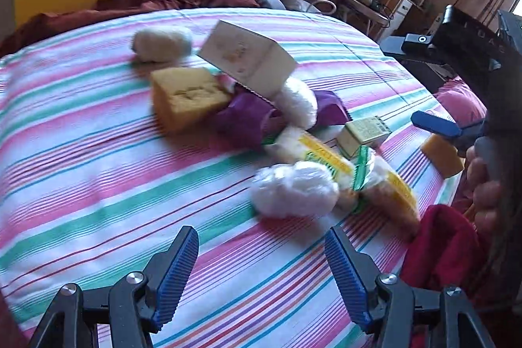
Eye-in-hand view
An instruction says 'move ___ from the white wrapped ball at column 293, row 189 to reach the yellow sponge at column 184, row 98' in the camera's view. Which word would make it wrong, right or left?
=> right
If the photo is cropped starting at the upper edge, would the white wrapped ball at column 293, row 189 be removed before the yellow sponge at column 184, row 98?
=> no
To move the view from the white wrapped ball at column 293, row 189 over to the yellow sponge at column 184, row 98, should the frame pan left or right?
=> left
